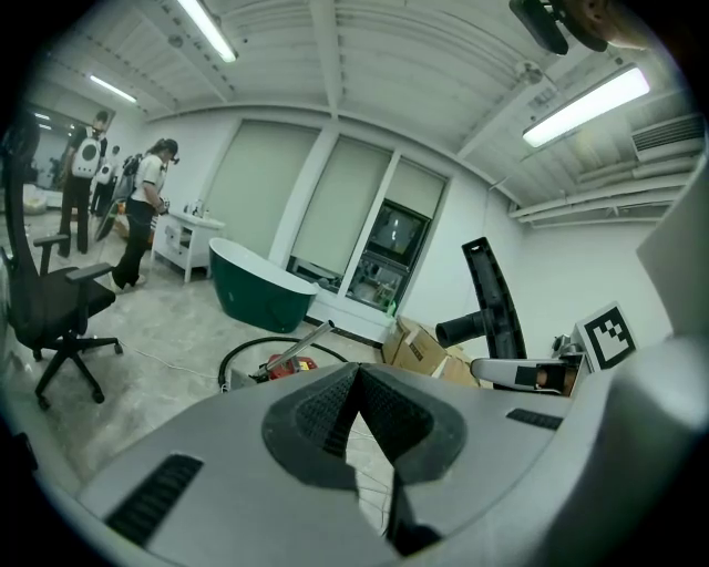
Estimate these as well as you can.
viewer distance to the nozzle located at 492,298: 0.2 m
the metal wand located at 306,341 distance to camera: 0.5 m
camera depth of the vacuum located at 291,364: 0.7 m
camera range to the spot at pixel 227,198: 1.9 m
